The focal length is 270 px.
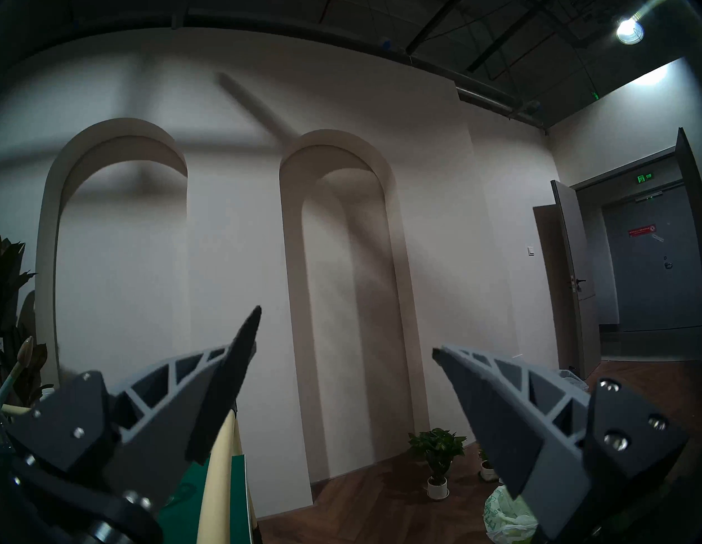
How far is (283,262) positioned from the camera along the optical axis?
1477 millimetres

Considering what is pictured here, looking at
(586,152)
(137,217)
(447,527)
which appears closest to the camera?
(447,527)

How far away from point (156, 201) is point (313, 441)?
66.35 inches

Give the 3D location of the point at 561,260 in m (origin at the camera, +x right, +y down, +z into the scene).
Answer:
(2.372, -0.128, 2.831)

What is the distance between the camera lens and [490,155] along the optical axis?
8.688 ft

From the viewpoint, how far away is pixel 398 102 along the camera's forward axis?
2.012 metres

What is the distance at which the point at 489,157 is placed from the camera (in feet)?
8.637

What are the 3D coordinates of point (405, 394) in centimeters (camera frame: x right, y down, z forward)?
(37.9, 84.8, 183.8)

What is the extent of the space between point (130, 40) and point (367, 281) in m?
2.297

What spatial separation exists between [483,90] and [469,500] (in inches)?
141.39

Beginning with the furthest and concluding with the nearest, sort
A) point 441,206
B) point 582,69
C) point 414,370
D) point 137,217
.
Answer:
point 582,69 → point 441,206 → point 414,370 → point 137,217

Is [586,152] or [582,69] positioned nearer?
[586,152]

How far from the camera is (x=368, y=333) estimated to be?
1803 millimetres

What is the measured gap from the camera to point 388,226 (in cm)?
199.4

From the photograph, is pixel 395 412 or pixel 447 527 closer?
pixel 447 527

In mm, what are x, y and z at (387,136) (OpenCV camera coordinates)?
(267, -979, 1906)

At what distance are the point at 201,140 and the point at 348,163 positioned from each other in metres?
0.991

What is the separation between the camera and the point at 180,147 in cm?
135.2

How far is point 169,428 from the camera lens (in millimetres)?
62

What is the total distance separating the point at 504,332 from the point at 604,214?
12.151 feet

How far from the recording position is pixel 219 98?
1470 millimetres

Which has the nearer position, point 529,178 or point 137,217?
point 137,217

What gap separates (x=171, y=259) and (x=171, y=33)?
1.529 metres
